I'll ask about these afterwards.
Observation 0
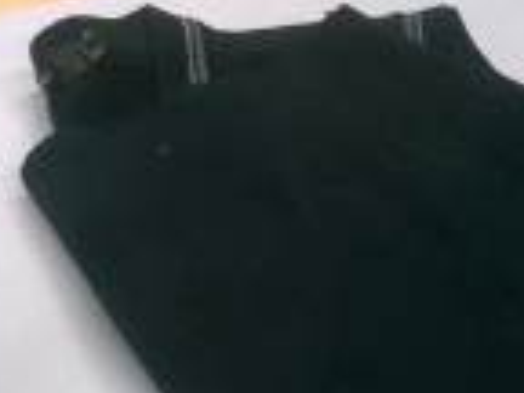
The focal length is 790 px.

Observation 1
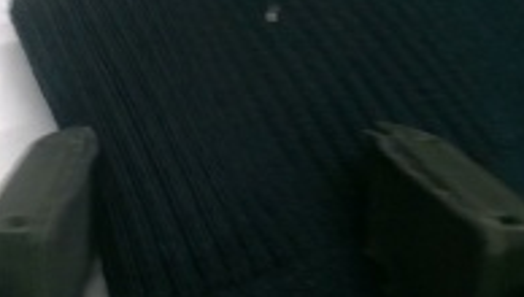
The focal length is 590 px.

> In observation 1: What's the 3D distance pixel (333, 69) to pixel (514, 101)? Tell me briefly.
About 1.6 in, straight-line.
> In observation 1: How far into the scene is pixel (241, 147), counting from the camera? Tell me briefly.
About 4.1 in.
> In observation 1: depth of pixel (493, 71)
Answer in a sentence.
I'd say 5.2 in.
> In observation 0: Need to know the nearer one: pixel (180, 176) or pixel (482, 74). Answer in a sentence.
Pixel (180, 176) is in front.
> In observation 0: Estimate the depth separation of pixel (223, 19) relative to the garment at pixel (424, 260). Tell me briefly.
About 5.6 in further away.
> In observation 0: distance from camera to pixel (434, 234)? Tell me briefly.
Depth: 11.0 in.
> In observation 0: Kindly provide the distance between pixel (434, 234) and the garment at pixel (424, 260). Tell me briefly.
approx 0.5 in
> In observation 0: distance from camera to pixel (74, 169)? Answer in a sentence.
It's 11.1 in away.
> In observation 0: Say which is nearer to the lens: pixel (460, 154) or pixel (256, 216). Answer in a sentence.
Pixel (256, 216) is closer to the camera.
